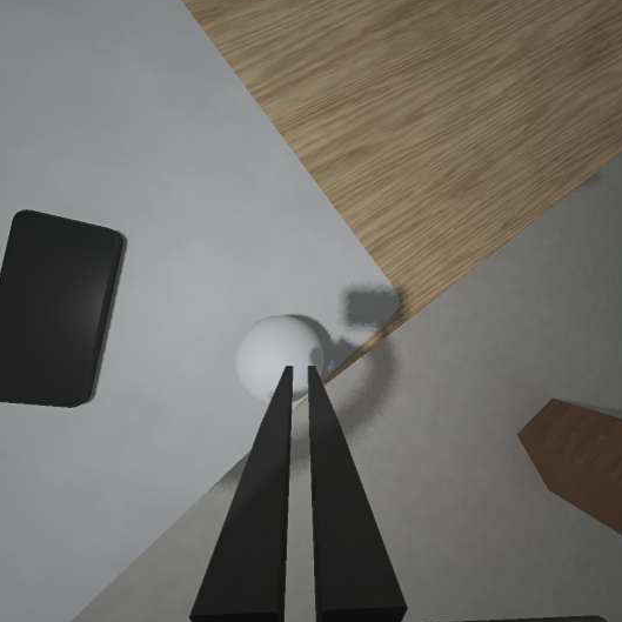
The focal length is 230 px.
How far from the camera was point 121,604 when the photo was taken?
784mm

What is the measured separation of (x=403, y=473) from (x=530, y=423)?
749 millimetres

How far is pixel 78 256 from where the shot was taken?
176 mm

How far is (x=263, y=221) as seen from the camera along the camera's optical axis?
218mm

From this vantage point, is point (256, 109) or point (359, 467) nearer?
point (256, 109)

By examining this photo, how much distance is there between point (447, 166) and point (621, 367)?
2.080 m

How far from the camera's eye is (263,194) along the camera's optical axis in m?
0.218

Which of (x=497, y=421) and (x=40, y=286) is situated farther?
(x=497, y=421)

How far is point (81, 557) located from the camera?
184 millimetres

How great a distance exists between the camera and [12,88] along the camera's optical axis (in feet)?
0.567

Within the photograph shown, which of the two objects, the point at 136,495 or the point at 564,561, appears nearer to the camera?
the point at 136,495

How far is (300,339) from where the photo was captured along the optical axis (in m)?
0.162

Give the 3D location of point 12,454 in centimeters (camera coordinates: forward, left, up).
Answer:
(17.3, 23.1, -11.1)

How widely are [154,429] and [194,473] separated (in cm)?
5.3

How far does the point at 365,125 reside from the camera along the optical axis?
0.243m

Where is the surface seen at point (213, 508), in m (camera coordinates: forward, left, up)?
(0.855, 0.371, -0.744)

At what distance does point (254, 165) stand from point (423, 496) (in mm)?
1438

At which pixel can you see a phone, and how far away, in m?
(49,312), 0.172 m

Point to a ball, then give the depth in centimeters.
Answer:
(275,353), 15.3 centimeters
